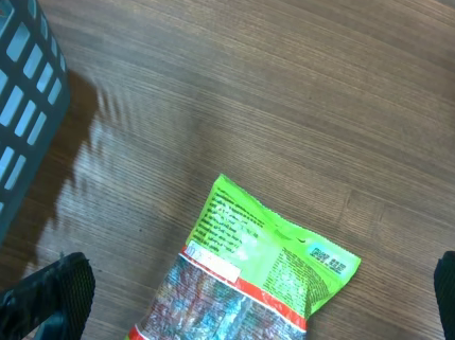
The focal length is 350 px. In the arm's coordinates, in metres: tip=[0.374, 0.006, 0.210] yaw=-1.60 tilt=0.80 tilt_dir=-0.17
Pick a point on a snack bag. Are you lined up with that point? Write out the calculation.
Snack bag: pixel (259, 271)
Going straight down, the gripper lands at: (229, 269)
Gap right in the picture: about 0.024 m
Gap up in the picture: about -0.001 m
Picture right, in the arm's axes = (cos(yaw), sin(yaw)) = (cos(-1.60), sin(-1.60)) = (-0.029, -1.000)
Picture up, in the arm's axes = (-sin(yaw), cos(yaw)) = (1.000, -0.029)
Move = gap right * picture right + gap up * picture up = 0.024 * (-0.029, -1.000) + (-0.001) * (1.000, -0.029) = (-0.002, -0.024) m
Goal = tip + move = (0.374, 0.006) + (-0.002, -0.024) = (0.372, -0.018) m
Distance to move = sqrt((-0.002)^2 + (-0.024)^2) = 0.024 m
Lined up (within 0.02 m)? 0.024 >= 0.02, so no
